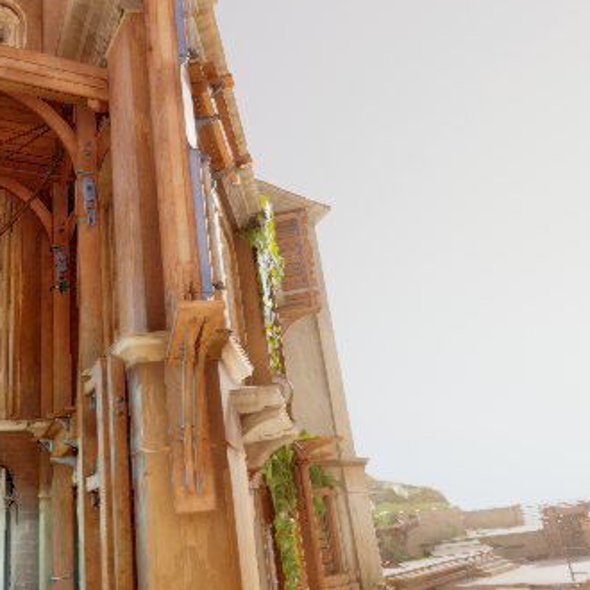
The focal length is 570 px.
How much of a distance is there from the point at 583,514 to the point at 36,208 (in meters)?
28.5

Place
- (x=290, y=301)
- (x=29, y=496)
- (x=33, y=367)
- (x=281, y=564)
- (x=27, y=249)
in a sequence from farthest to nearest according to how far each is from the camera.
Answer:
(x=290, y=301) > (x=281, y=564) > (x=27, y=249) > (x=33, y=367) > (x=29, y=496)

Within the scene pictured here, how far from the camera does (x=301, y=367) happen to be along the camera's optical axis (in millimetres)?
16833

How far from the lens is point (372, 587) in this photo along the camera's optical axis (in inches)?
598

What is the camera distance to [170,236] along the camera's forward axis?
14.5 feet

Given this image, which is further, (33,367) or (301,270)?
(301,270)

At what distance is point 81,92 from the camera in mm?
6455

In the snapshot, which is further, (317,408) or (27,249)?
(317,408)

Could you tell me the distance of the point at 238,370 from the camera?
553 cm

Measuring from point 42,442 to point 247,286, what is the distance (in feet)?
17.1

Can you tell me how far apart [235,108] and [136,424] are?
574 cm

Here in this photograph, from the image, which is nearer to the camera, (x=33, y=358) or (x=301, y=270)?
(x=33, y=358)

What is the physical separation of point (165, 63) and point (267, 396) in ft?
10.2

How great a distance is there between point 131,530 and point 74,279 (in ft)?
15.1

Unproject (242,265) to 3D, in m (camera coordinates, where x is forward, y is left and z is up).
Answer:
(11.01, 1.07, 0.54)

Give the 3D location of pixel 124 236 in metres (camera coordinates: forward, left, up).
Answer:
(5.62, 1.74, 0.58)

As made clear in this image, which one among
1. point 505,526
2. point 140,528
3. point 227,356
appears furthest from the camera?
point 505,526

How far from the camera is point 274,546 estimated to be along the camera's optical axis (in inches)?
359

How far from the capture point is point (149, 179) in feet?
18.0

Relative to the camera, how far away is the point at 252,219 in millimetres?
11629

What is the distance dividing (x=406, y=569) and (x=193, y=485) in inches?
752

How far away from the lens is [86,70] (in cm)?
662

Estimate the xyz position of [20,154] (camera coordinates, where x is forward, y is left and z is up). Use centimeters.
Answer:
(770, 387, 196)
